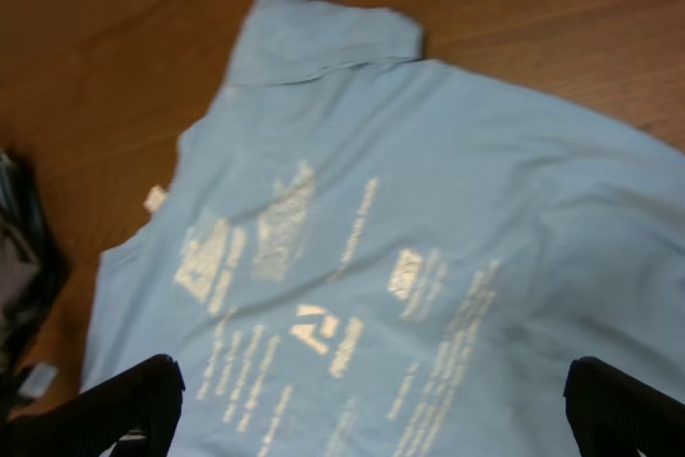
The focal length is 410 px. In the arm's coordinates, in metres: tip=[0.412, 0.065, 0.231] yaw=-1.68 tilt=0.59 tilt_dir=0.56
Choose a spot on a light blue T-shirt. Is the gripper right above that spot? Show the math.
Light blue T-shirt: pixel (423, 235)
Spot straight below the gripper: (494, 282)
Offset right in the image ≈ -0.057 m
Offset up in the image ≈ 0.035 m
Image right, in the arm's axes = (cos(yaw), sin(yaw)) = (cos(-1.68), sin(-1.68)) = (-0.109, -0.994)
Image up, in the arm's axes = (-sin(yaw), cos(yaw)) = (0.994, -0.109)
Move = offset right × image right + offset up × image up = -0.057 × (-0.109, -0.994) + 0.035 × (0.994, -0.109) = (0.041, 0.053) m
New position = tip + move = (0.412, 0.065) + (0.041, 0.053) = (0.453, 0.118) m
Distance to move = √(0.041² + 0.053²) = 0.067 m
Lined up (within 0.02 m)? 0.067 ≥ 0.02, so no
